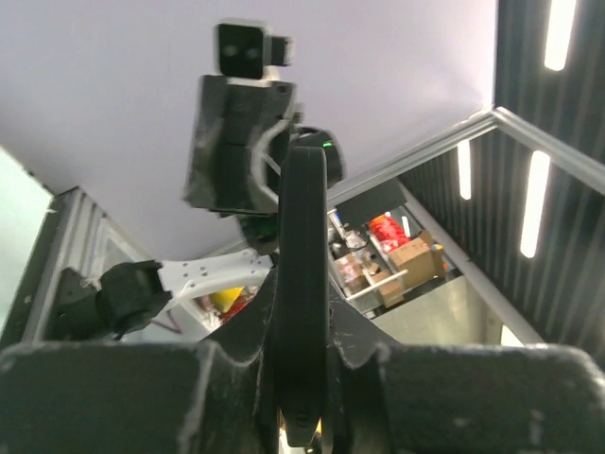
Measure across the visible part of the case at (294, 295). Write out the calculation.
Physical span ≈ 1.2 cm
Endpoints: (275, 295), (327, 296)
Span in the image = √((327 − 275)² + (296 − 295)²) = 52 px
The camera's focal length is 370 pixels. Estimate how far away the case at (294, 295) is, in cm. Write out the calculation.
Depth = focal length × physical span / span in the image = 370 × 1.2 / 52 = 8.5 cm
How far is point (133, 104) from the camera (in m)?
0.652
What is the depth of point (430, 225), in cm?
479.4
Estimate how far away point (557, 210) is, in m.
2.749
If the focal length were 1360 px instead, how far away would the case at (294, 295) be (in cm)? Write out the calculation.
Depth = focal length × physical span / span in the image = 1360 × 1.2 / 52 = 31.4 cm
